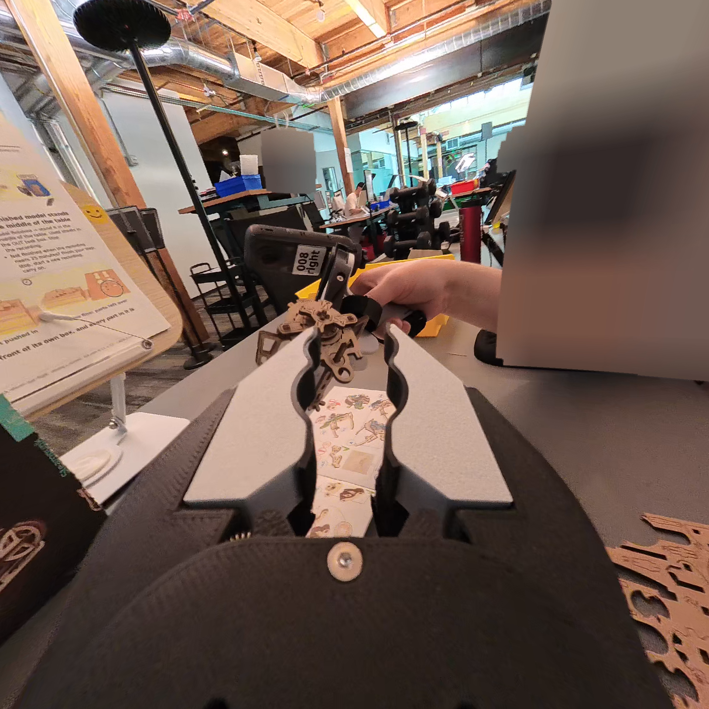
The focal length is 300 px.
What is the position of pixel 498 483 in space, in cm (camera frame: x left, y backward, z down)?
(-3.2, -6.6, 2.9)

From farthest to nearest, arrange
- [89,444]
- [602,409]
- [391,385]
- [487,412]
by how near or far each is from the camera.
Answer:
[89,444], [602,409], [391,385], [487,412]

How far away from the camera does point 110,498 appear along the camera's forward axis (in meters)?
0.342

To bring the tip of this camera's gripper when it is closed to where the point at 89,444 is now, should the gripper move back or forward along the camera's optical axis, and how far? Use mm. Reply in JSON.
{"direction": "forward", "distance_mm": 279}

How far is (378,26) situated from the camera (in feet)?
14.016

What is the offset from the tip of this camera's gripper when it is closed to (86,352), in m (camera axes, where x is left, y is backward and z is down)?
(0.288, -0.168, 0.012)

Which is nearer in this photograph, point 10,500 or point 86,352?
point 10,500

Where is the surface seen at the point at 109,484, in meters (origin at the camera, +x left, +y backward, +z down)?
(0.291, -0.353, 0.155)

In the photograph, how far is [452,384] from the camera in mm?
95

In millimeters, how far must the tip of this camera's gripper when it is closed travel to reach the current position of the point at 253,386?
70

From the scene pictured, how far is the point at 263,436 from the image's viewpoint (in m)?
0.078

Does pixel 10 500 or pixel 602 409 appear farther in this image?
pixel 602 409

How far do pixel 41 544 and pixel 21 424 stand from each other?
0.099 metres

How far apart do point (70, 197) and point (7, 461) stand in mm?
307

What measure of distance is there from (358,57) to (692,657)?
701.4cm

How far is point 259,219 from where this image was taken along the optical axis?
3.557 ft

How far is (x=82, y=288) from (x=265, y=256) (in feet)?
0.738

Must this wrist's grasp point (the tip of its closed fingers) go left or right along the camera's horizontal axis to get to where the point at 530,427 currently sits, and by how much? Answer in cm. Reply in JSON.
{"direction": "right", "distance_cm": 18.4}

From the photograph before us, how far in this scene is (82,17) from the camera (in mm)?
1307

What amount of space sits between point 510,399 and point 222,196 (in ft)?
8.521

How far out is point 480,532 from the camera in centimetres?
5.8

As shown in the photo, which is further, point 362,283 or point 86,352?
point 86,352

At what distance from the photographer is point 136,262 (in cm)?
39.5

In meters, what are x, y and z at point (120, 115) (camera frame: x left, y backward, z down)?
(3.216, -4.089, -3.287)

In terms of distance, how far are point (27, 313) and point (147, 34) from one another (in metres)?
2.064

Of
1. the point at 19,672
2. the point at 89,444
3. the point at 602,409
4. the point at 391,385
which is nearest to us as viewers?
the point at 391,385

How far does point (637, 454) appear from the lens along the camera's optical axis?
26.0 centimetres
